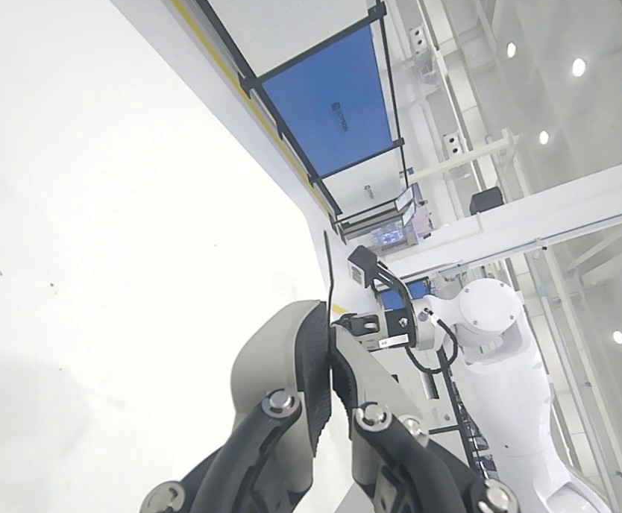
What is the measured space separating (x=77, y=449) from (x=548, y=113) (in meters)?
5.171

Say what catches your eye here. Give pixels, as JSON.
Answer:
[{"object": "thin black zip tie", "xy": [329, 262]}]

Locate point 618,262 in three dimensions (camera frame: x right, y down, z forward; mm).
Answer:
(3398, 41, 3601)

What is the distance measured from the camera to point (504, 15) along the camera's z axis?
4.458 m

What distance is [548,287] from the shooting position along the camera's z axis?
4.359m

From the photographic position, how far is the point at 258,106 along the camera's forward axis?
279.4 cm

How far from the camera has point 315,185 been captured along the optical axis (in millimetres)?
3651

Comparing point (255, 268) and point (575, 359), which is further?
point (575, 359)

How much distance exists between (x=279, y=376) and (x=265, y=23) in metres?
2.604

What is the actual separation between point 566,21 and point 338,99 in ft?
9.087

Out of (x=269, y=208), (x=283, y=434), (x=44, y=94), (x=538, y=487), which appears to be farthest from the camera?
(x=269, y=208)

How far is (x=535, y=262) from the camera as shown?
4.452m

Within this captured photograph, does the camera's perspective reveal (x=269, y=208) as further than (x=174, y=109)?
Yes

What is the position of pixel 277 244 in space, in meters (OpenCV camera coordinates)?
(-0.057, -0.017, 0.596)

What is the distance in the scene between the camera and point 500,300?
0.399 m

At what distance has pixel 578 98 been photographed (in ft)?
12.215

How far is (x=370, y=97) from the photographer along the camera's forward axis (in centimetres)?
284.4

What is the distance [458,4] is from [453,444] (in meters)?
5.563
